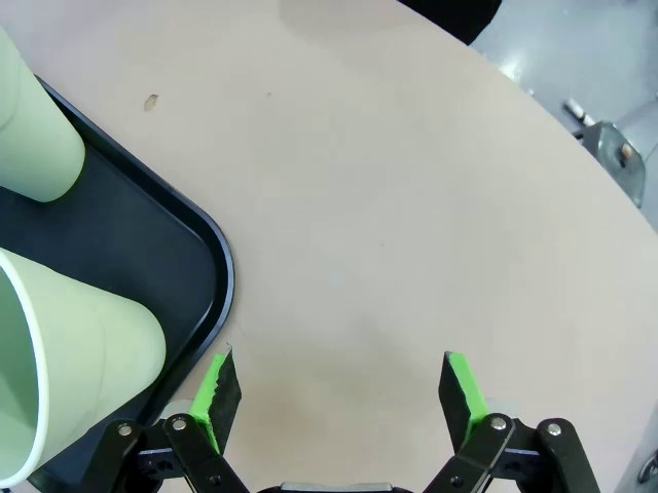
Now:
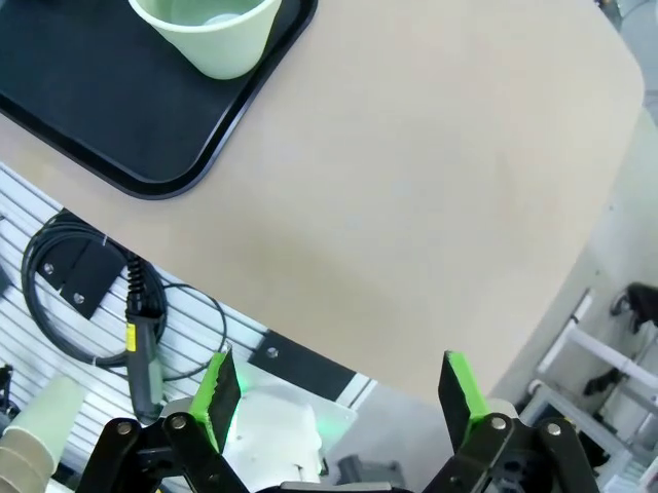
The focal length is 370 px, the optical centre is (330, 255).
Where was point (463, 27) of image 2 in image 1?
[455, 311]
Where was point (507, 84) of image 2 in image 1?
[513, 382]
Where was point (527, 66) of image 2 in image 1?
[546, 344]
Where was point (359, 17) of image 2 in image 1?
[299, 319]
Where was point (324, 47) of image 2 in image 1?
[247, 367]
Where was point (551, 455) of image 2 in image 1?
on the gripper
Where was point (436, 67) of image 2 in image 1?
[409, 382]
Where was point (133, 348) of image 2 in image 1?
out of view
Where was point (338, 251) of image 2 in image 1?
out of view
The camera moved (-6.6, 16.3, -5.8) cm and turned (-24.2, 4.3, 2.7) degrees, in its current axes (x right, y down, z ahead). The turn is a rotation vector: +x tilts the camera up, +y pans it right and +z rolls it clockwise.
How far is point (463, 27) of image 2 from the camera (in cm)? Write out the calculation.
Same point in image 1: (455, 311)
Lens distortion: too large to triangulate
Depth: about 31.5 cm
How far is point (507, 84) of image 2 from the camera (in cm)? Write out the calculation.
Same point in image 1: (513, 382)
Lens distortion: too large to triangulate
Depth: about 33.9 cm
